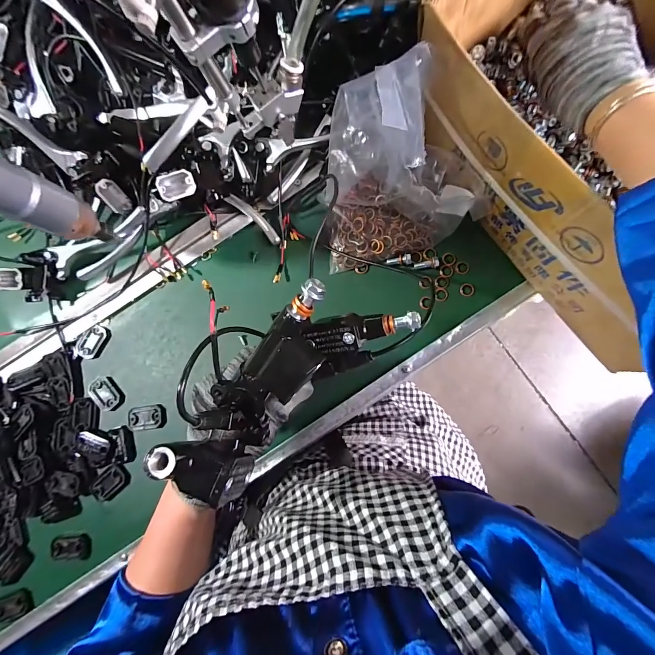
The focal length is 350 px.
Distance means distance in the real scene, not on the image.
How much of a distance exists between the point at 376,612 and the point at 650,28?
0.561 metres

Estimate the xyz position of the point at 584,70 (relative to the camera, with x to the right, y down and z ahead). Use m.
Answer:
(0.227, -0.227, 0.293)

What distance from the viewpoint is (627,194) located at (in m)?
0.239

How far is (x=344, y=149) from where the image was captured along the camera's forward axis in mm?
359

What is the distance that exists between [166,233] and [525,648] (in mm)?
491

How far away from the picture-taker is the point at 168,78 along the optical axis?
1.248ft

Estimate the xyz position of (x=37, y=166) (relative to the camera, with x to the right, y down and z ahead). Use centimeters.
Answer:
(-34.6, -19.4, 42.1)

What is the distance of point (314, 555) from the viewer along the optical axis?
0.794 feet

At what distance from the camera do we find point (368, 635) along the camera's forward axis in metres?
0.194

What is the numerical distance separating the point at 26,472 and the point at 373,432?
0.420m

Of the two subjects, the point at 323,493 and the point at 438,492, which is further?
the point at 323,493

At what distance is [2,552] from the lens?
43.2 centimetres

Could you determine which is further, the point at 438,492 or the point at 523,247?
the point at 523,247

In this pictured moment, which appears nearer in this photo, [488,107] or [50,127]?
[488,107]

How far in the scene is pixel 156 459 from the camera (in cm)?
18.4

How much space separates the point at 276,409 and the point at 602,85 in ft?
1.296

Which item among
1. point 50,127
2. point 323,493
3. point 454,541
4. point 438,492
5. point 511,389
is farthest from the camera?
point 511,389

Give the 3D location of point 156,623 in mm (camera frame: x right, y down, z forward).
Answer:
(-138, 238, 296)

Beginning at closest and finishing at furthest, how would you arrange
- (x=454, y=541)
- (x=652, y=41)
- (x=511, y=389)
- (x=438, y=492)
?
(x=454, y=541) → (x=438, y=492) → (x=652, y=41) → (x=511, y=389)

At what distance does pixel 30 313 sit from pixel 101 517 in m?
0.271

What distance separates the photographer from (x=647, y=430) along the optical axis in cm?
20.1

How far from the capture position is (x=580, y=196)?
0.254 meters

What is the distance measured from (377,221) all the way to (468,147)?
0.396 feet
